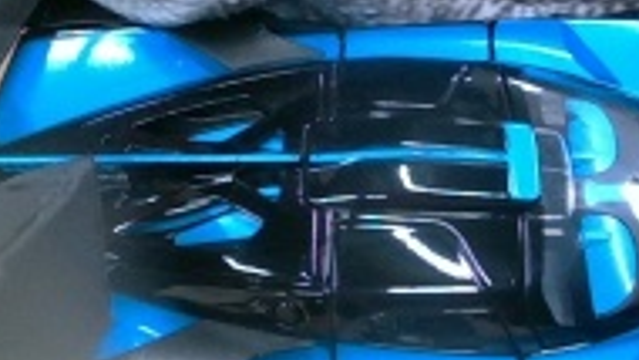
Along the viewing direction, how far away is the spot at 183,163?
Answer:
4.1 inches
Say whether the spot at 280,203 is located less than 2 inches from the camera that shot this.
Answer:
nope
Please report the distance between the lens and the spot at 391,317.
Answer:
3.8 inches
